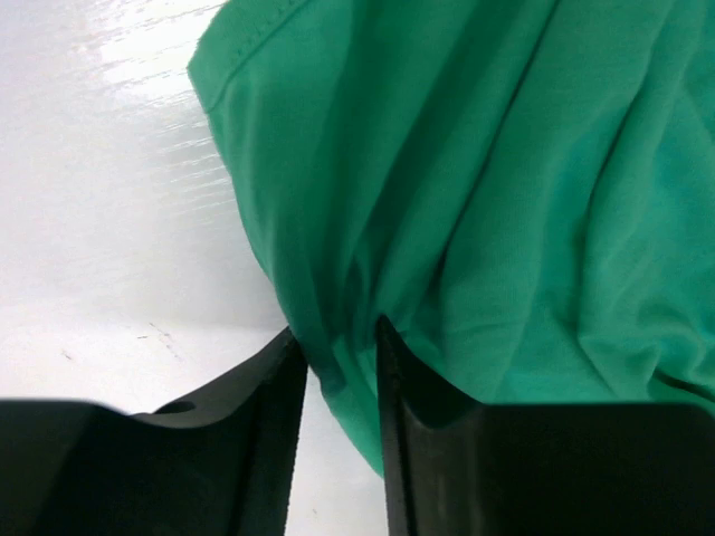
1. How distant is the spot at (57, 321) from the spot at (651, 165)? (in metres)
Around 0.189 metres, point to point.
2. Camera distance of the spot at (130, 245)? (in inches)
Around 5.1 inches.
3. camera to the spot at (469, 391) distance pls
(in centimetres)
Close to 15.4 centimetres.
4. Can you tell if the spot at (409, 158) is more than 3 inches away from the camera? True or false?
True
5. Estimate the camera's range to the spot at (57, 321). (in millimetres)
I'd estimate 148 millimetres.
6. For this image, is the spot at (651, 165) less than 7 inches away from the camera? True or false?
True
